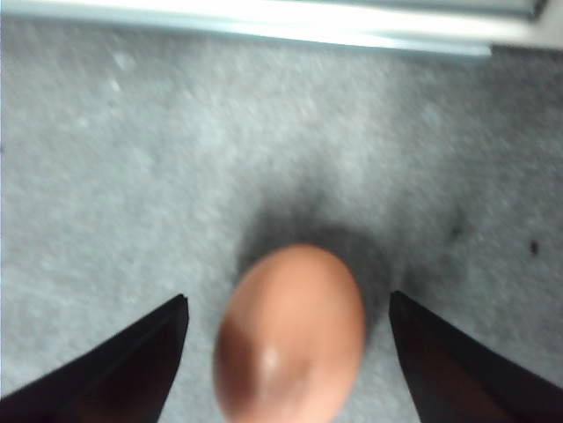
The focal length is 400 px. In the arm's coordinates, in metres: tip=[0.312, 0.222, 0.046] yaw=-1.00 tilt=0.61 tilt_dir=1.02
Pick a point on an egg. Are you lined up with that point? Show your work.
Egg: pixel (292, 334)
Spot straight below the gripper: (291, 305)
Gap right in the picture ≈ 0.005 m
Gap up in the picture ≈ -0.007 m
Picture right, in the arm's axes = (cos(yaw), sin(yaw)) = (cos(-1.00), sin(-1.00)) = (0.540, -0.841)
Picture up, in the arm's axes = (-sin(yaw), cos(yaw)) = (0.841, 0.540)
Move = gap right × picture right + gap up × picture up = 0.005 × (0.540, -0.841) + (-0.007) × (0.841, 0.540) = (-0.003, -0.008) m
Target = tip + move = (0.312, 0.222) + (-0.003, -0.008) = (0.309, 0.214) m
Distance to move = √((-0.003)² + (-0.008)²) = 0.009 m
Lined up (within 0.02 m)? 0.009 < 0.02, so yes
